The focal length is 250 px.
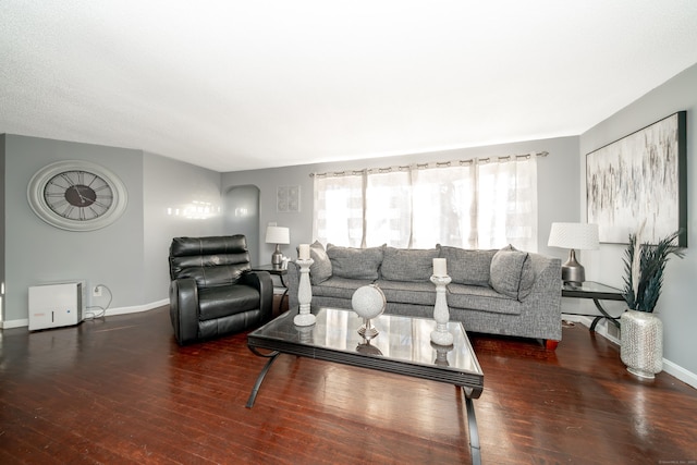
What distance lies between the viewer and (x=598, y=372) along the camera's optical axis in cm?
195

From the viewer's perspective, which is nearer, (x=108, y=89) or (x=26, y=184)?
(x=108, y=89)

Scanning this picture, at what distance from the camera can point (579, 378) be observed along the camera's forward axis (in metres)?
1.88

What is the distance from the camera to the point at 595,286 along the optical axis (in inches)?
98.6

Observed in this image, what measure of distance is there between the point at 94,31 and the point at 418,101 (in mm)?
2213

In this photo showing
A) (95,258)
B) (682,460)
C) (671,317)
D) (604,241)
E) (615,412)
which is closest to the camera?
(682,460)

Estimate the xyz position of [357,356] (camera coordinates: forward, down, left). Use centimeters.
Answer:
(140, 68, -5)

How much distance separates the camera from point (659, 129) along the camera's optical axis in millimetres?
1981

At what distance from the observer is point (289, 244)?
4406mm

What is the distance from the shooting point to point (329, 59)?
1.69 m

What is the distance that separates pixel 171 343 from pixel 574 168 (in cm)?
488

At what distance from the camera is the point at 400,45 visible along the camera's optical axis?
1.56 m

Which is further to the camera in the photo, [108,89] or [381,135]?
[381,135]

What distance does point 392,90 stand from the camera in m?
2.07

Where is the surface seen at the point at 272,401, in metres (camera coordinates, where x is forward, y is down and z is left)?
(1.61, 1.08, 0.48)

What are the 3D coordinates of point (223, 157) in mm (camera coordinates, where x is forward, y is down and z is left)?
(3887, -1154, 1914)

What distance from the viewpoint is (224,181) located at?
479cm

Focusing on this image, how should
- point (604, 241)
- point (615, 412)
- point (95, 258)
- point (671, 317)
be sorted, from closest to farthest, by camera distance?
point (615, 412) → point (671, 317) → point (604, 241) → point (95, 258)

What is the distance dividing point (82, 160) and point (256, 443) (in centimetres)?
403

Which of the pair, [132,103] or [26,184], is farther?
[26,184]

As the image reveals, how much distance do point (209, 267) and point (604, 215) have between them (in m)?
4.38

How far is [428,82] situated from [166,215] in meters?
3.96

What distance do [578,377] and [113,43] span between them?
3850 millimetres
